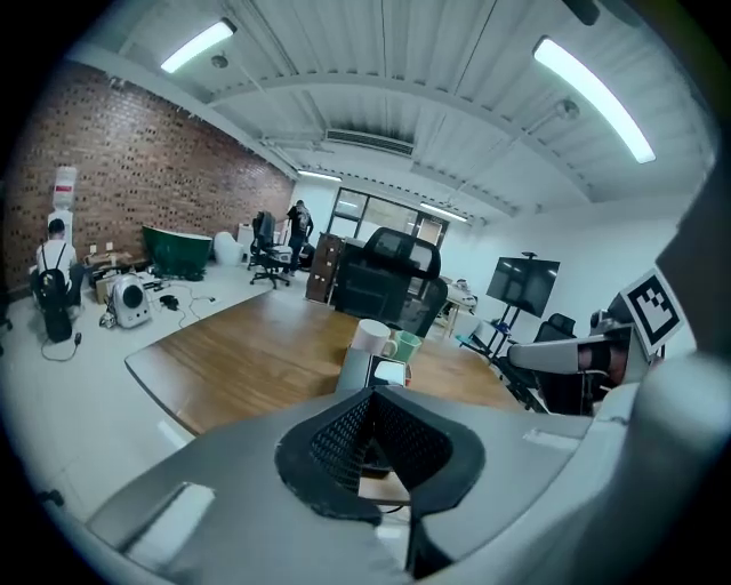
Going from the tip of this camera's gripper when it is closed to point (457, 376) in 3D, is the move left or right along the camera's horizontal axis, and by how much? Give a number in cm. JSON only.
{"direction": "right", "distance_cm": 28.0}

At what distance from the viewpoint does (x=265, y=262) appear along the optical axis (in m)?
2.419

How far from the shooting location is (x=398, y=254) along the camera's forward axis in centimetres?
71.6

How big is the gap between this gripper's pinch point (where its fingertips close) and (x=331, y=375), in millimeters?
290

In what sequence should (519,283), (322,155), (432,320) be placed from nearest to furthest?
(432,320), (519,283), (322,155)

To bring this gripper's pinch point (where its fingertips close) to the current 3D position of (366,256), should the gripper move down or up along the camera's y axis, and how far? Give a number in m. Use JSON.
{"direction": "up", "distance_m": 0.222}

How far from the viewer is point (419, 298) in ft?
2.464

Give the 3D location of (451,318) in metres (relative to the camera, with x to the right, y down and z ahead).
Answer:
(1.406, 0.378, 2.728)

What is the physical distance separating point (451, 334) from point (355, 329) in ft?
9.222

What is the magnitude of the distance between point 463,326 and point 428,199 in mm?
3062

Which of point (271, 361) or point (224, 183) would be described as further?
point (224, 183)

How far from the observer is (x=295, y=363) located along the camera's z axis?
0.349 metres

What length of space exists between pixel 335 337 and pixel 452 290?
2.404 meters

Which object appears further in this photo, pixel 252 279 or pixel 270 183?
pixel 270 183

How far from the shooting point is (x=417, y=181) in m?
3.136

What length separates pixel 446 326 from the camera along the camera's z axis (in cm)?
274.9

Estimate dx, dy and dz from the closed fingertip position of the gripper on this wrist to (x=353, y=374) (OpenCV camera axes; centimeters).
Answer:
(-3.3, 7.9, 16.5)

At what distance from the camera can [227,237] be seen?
8.300 ft

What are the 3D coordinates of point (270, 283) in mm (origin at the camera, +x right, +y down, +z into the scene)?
(-1566, -190, 2533)

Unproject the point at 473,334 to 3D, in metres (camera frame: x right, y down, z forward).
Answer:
(1.974, 0.723, 2.910)

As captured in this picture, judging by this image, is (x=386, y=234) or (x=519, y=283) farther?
(x=519, y=283)

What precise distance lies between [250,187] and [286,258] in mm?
2180

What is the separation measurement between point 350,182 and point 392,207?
50.31 inches

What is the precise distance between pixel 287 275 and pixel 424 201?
3538 millimetres

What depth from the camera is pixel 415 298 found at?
2.463 ft

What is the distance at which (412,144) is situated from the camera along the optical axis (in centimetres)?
190.4

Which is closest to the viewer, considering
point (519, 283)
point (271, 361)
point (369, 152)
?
point (271, 361)
